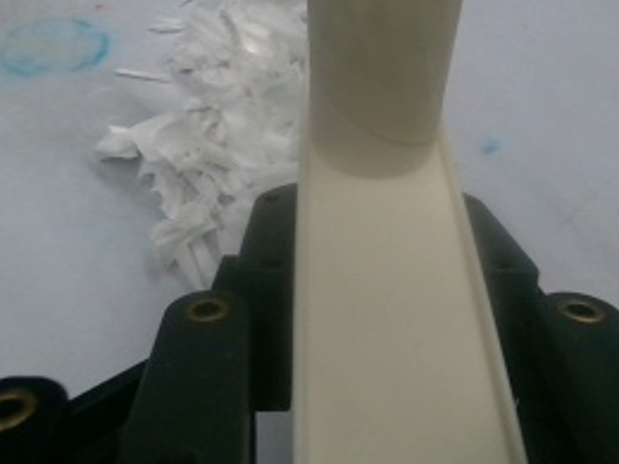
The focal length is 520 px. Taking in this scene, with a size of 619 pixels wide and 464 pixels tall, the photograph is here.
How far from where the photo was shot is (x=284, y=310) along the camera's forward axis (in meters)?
0.081

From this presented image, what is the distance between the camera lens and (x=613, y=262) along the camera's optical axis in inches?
7.89

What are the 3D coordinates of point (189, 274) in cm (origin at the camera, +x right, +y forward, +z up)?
(-4.2, 18.4, -1.5)

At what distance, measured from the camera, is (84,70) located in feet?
0.781

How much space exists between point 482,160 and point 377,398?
180 millimetres

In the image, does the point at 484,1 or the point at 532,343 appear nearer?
the point at 532,343

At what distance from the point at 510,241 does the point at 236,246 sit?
4.68 inches

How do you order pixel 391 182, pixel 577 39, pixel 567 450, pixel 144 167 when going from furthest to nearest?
1. pixel 577 39
2. pixel 144 167
3. pixel 391 182
4. pixel 567 450

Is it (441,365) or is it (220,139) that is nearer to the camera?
(441,365)

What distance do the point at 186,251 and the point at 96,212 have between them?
3.9cm

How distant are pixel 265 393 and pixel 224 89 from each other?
18.3cm

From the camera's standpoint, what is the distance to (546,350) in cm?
6.7

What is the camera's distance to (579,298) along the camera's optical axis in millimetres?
74

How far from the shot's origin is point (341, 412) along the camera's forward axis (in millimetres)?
67

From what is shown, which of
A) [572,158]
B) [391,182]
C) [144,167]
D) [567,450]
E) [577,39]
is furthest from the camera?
[577,39]

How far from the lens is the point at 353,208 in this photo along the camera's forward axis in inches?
3.53

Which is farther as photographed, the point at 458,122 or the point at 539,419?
the point at 458,122

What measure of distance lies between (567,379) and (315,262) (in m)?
0.039

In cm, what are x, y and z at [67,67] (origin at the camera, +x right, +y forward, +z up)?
(-11.2, 23.9, 7.6)

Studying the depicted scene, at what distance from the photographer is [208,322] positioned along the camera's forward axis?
7.1 cm

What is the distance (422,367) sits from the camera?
7.0 centimetres

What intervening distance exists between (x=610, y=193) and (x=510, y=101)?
6.5cm

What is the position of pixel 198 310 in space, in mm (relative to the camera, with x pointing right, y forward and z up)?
(-16, 75, -11)
